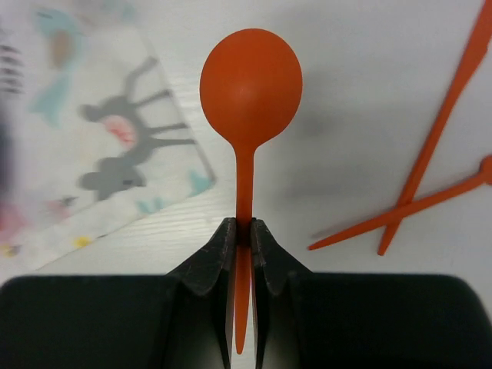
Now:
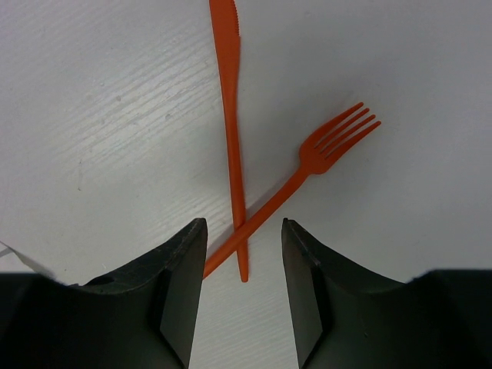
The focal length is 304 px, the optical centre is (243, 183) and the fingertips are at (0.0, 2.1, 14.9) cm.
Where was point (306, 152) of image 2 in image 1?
[489, 165]
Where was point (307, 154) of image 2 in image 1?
[489, 166]
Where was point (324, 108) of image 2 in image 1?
out of view
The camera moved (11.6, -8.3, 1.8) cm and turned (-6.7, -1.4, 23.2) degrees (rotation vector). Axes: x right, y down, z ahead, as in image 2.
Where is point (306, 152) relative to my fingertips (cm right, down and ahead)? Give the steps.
Match in image 1: (489, 165)
Lens distortion: small
With the camera's turn undone = (489, 165) rotated by (6.7, 1.4, -23.2) degrees = (474, 26)
Disparity in x = 474 - 306 = 168 px
Pixels from centre = 474 - 243 = 231 px
Depth = (focal length * move right - pixels from centre * move ahead) / disparity = (304 * 11.6 - 231 * 1.8) / 168 = (3526.4 - 415.8) / 168 = 3110.6 / 168 = 18.5 cm
Right of the camera = (x - centre x) * depth / focal length = (306 - 243) * 18.5 / 304 = 3.8 cm
Down from the camera = (y - centre y) * depth / focal length = (152 - 183) * 18.5 / 304 = -1.9 cm
From the fingertips = (right, down, depth) - fingertips = (3.8, -1.9, 18.5) - (0.0, 2.1, 14.9) = (3.8, -4.0, 3.6) cm
Is that point where the fingertips would close? no
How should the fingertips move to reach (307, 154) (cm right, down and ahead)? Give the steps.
Match in image 1: (489, 166)
Lens distortion: small
With the camera's turn undone = (489, 166) rotated by (6.7, 1.4, -23.2) degrees = (474, 27)
Disparity in x = 474 - 307 = 167 px
Pixels from centre = 474 - 243 = 231 px
Depth = (focal length * move right - pixels from centre * move ahead) / disparity = (304 * 11.6 - 231 * 1.8) / 167 = (3526.4 - 415.8) / 167 = 3110.6 / 167 = 18.6 cm
Right of the camera = (x - centre x) * depth / focal length = (307 - 243) * 18.6 / 304 = 3.9 cm
Down from the camera = (y - centre y) * depth / focal length = (154 - 183) * 18.6 / 304 = -1.8 cm
From the fingertips = (right, down, depth) - fingertips = (3.9, -1.8, 18.6) - (0.0, 2.1, 14.9) = (3.9, -3.9, 3.7) cm
Is that point where the fingertips would close? no
